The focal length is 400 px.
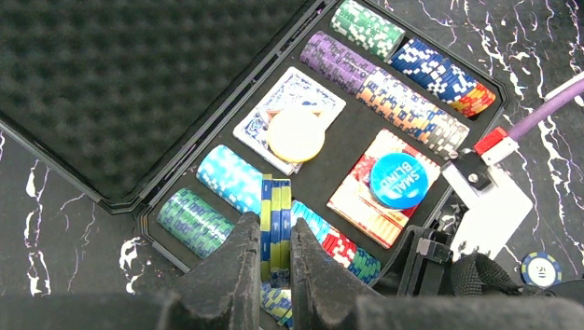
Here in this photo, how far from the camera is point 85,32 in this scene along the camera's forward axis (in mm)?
325

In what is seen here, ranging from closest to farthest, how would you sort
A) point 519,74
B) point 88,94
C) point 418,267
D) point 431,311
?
point 431,311 < point 418,267 < point 88,94 < point 519,74

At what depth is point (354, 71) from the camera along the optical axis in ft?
1.27

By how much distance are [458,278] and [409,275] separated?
27 millimetres

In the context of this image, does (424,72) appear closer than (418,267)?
No

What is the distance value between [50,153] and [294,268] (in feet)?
0.97

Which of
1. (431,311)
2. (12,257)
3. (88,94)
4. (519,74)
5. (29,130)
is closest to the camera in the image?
(431,311)

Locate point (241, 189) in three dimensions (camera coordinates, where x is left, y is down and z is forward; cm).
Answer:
(4.3, 2.1, 34.1)

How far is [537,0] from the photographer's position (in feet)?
1.68

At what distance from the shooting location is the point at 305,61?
1.305ft

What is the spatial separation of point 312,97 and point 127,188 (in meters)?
0.19

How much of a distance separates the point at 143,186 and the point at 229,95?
116 millimetres

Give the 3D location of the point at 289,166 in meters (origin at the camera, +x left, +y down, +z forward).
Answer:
(0.002, 0.001, 0.357)

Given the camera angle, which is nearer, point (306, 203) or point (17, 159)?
point (306, 203)

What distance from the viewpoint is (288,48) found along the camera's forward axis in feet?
1.32

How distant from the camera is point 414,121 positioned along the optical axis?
375 mm

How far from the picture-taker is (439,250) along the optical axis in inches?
8.78

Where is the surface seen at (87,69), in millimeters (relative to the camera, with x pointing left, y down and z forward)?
(170, -79, 331)

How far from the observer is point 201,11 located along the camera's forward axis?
14.66 inches

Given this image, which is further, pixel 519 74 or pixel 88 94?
pixel 519 74

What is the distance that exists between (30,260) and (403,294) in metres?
0.35

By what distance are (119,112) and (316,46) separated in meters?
0.19

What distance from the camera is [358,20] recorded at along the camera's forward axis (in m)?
0.41
